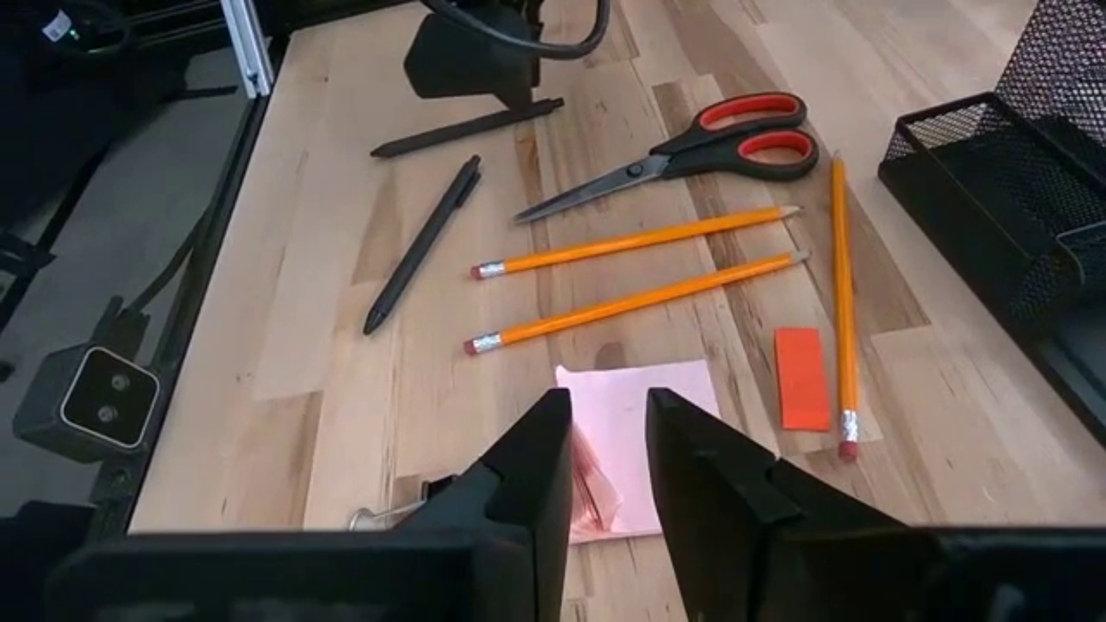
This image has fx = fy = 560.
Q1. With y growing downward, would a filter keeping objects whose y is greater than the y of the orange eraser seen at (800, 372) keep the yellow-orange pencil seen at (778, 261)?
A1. no

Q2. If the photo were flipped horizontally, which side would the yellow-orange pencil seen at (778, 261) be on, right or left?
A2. left

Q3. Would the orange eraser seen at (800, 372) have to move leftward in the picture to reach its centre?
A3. yes

